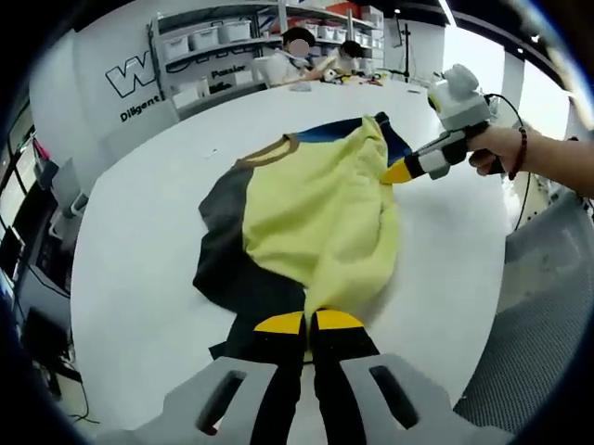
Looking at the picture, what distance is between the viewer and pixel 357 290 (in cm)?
12.3

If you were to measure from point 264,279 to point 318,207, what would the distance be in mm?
107

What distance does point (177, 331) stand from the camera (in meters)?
0.152

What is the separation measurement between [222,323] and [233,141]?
414 millimetres

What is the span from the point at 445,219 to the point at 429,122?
1.564ft

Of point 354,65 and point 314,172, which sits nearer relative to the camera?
point 314,172

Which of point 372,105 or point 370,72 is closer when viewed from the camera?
point 372,105

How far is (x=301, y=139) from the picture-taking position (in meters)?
0.387

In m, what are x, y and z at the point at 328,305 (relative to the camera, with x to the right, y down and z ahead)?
(0.016, 0.051, 0.111)

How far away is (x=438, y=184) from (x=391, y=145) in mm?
114

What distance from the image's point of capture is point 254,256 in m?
0.199

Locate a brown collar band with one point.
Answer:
(270, 152)

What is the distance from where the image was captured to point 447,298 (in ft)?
0.500

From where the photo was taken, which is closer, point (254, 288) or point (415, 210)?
point (254, 288)

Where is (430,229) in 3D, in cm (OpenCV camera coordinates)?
(16.6, 1.0, 21.5)

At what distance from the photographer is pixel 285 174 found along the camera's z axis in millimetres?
303

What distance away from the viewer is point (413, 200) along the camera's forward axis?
0.824 ft

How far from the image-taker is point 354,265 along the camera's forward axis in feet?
0.435
